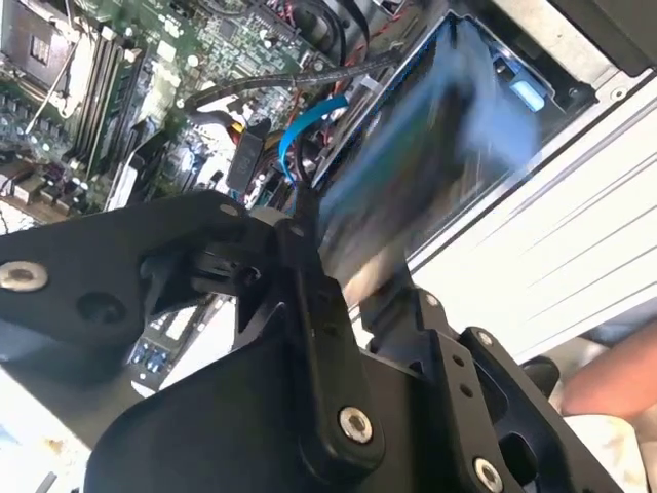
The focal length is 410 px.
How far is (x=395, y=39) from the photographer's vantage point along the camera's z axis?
209 mm

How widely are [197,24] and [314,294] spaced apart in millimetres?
300

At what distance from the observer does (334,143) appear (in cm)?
24.1

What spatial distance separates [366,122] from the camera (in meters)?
0.20

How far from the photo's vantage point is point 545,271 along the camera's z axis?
415 mm

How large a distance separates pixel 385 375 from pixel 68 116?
413mm

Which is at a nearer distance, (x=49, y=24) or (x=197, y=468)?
(x=197, y=468)

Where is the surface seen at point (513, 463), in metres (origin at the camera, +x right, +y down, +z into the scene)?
(0.043, 0.050, 0.092)

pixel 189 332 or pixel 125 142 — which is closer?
pixel 125 142

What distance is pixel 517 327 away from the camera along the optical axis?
46.9 centimetres

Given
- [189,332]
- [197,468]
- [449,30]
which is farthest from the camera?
[189,332]

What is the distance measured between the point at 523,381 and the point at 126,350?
0.297ft

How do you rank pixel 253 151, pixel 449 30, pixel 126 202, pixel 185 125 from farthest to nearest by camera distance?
pixel 185 125 → pixel 126 202 → pixel 449 30 → pixel 253 151

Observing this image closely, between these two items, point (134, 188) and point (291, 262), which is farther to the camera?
point (134, 188)

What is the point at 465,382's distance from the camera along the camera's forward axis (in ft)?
0.28

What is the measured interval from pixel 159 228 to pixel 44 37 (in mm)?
359

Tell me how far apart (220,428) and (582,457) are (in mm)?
76

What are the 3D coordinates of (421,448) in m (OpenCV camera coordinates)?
(0.017, 0.037, 0.075)

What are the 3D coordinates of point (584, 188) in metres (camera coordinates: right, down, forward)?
(0.226, -0.050, 0.354)

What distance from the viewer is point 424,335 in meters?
0.10

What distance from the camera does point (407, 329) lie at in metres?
0.11

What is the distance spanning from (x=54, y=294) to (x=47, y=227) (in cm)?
1.7

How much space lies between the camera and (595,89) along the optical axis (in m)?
0.15
